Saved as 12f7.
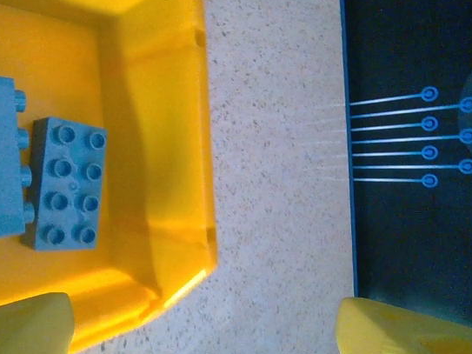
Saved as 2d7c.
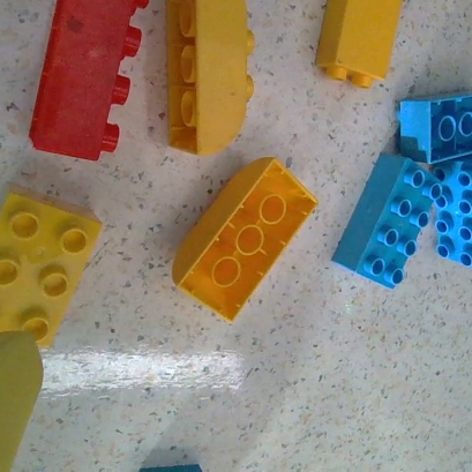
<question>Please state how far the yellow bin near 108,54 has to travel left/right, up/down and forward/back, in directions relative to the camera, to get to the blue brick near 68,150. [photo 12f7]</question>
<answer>Left 1.4 cm, down 5.6 cm, back 2.2 cm</answer>
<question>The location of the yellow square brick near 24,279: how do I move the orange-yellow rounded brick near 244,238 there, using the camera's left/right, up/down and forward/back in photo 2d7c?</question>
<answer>Left 7.1 cm, down 1.0 cm, back 4.1 cm</answer>
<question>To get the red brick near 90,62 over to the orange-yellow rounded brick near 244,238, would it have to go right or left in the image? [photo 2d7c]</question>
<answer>Right</answer>
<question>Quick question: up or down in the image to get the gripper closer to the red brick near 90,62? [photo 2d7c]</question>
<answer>Up</answer>
